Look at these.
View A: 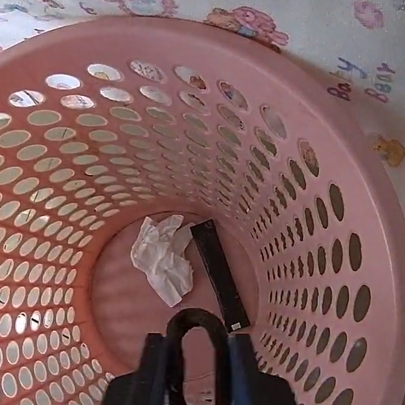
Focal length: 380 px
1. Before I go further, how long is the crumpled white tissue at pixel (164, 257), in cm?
Roughly 7.1 centimeters.
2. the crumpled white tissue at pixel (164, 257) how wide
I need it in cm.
Roughly 5.0 centimeters.
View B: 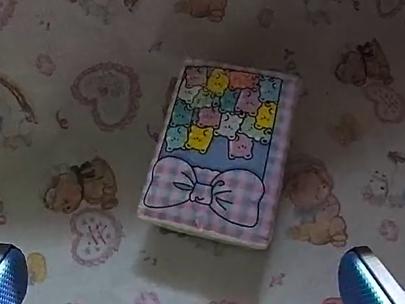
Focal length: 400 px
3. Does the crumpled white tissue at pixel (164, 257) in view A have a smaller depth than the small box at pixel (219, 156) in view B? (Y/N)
N.
